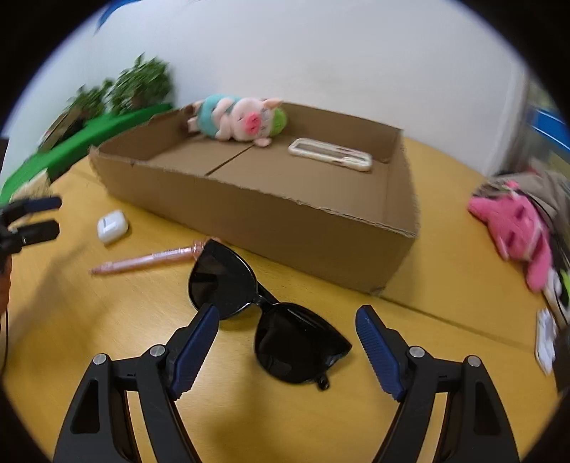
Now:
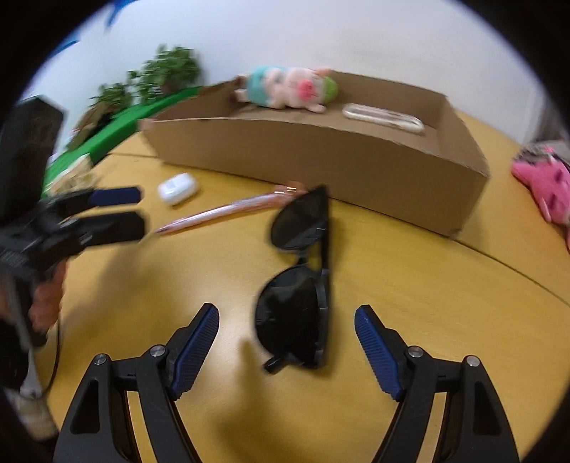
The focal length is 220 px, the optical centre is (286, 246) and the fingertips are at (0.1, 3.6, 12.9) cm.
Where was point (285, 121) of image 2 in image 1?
[203, 177]
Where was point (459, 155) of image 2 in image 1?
[395, 204]
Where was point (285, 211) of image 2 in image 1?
[198, 268]
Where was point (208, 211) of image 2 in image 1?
[132, 259]
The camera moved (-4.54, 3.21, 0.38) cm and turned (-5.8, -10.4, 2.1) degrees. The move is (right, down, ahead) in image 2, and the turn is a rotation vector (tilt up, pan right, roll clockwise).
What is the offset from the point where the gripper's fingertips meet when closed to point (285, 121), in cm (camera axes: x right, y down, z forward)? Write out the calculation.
Same point in image 1: (203, 177)
Lens distortion: too large to triangulate
Estimated depth ≈ 15.7 cm
Right of the camera ≈ -0.1 cm
Down from the camera ≈ -10.1 cm
Offset = (right, down, depth) - fingertips = (-0.1, -10.1, 15.7) - (0.1, 3.6, 12.9) = (-0.2, -13.7, 2.8) cm
Between the fingers? no
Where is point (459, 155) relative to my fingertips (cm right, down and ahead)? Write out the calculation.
Same point in image 1: (395, 204)
Lens distortion: too large to triangulate
Estimated depth ≈ 17.2 cm
Right of the camera ≈ 19.3 cm
Down from the camera ≈ -10.1 cm
Offset = (right, down, depth) - fingertips = (19.3, -10.1, 17.2) - (0.1, 3.6, 12.9) = (19.2, -13.7, 4.3) cm
Between the fingers? no
